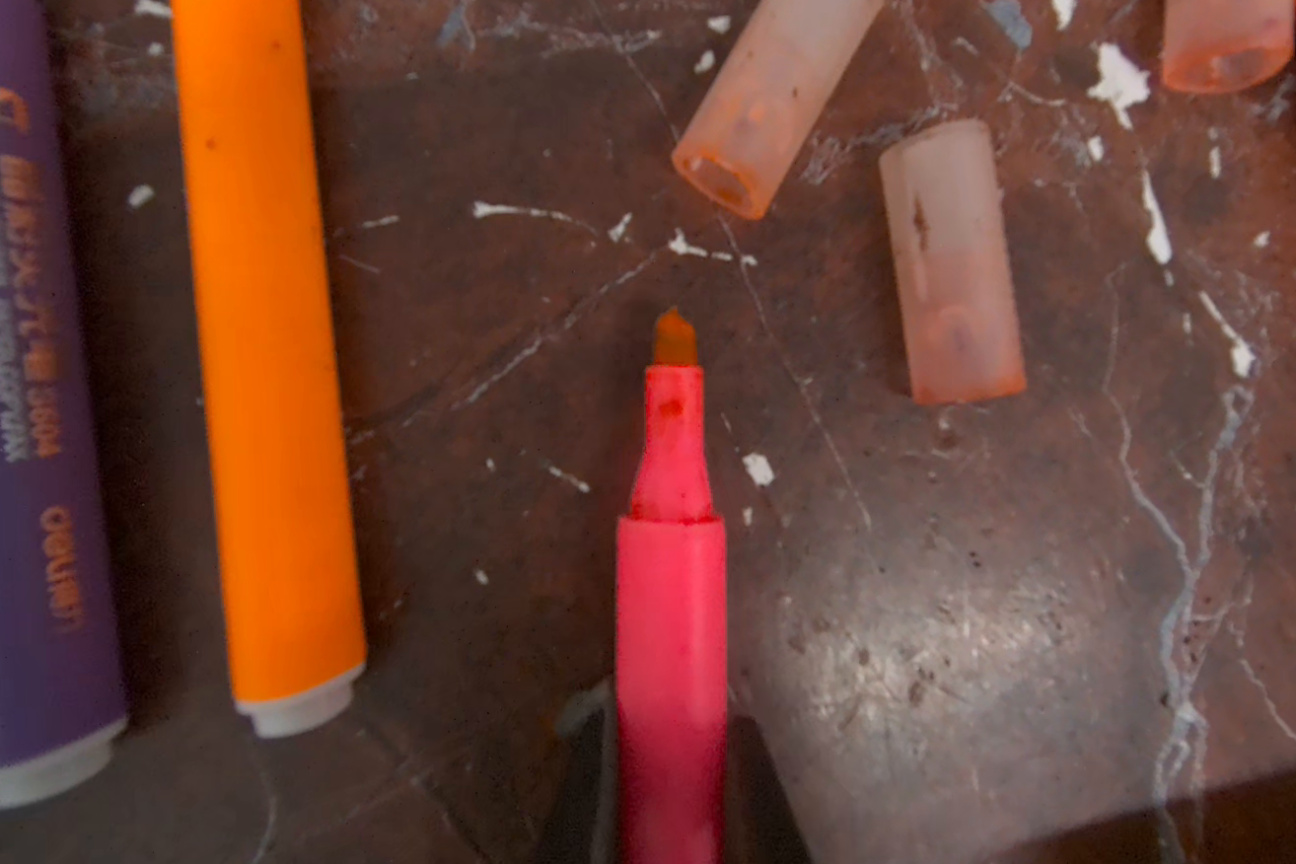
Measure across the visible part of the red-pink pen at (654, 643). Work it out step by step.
Physical span: about 1.4 cm
Edges: (615, 644), (726, 643)
Span in the image = sqrt((726 - 615)^2 + (644 - 643)^2) = 111 px
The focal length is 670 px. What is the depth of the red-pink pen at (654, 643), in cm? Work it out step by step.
Depth = focal length * physical span / span in the image = 670 * 1.4 / 111 = 8.5 cm
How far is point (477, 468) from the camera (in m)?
0.098
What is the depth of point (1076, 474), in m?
0.105
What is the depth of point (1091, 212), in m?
0.107
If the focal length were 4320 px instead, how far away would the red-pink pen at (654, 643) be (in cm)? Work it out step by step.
Depth = focal length * physical span / span in the image = 4320 * 1.4 / 111 = 54.5 cm
